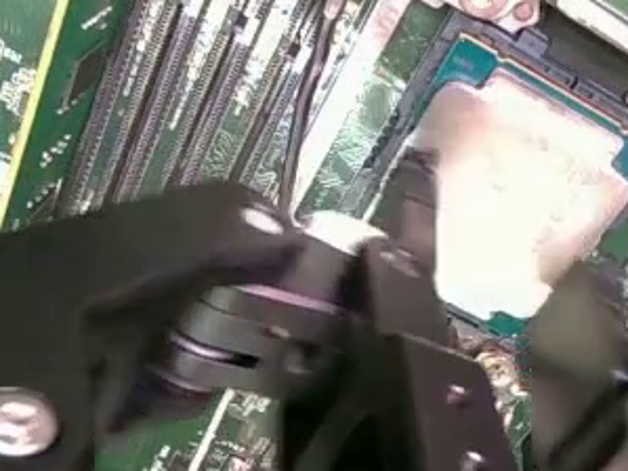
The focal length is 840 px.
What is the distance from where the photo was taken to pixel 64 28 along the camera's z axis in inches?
5.21

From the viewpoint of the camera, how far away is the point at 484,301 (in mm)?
172

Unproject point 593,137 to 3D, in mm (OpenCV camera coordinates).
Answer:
(51, -18, 150)

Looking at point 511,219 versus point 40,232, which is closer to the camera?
point 40,232

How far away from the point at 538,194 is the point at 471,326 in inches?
1.45

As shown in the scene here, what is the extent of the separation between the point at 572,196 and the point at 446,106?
0.097 ft

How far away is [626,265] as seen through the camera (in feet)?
0.56

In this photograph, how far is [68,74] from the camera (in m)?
0.14

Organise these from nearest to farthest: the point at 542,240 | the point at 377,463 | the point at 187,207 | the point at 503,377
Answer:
the point at 377,463 → the point at 187,207 → the point at 542,240 → the point at 503,377

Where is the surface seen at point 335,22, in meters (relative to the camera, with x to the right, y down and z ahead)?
(0.004, -0.038, 0.154)

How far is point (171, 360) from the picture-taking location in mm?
103

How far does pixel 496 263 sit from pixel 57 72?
8.7cm

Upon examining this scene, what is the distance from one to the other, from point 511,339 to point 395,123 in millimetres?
54

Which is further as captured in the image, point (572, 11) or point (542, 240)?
point (542, 240)

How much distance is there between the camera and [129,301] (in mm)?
89

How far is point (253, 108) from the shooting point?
166 millimetres

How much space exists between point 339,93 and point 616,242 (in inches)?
2.52

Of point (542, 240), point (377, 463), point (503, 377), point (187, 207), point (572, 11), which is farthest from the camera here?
point (503, 377)

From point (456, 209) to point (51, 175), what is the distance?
0.08 m

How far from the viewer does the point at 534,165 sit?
0.502 feet

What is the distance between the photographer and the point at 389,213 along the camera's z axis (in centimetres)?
12.7

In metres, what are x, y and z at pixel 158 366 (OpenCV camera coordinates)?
(-0.018, 0.016, 0.102)

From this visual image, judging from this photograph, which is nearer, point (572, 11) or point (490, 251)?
point (572, 11)
